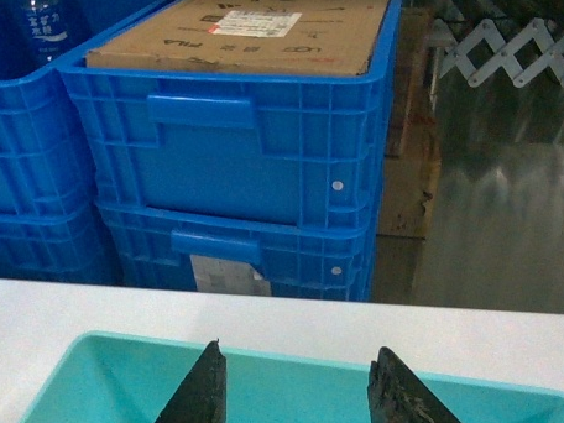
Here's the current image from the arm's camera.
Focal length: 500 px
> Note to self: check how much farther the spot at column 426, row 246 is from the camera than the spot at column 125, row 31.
about 17.1in
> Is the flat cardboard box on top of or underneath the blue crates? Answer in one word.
Top
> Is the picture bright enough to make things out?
Yes, the scene is lit well enough to see the main objects clearly.
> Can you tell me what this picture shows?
Two dark gripper fingers reach over a pale turquoise container on a white surface, with stacked blue plastic crates and a cardboard box behind it.
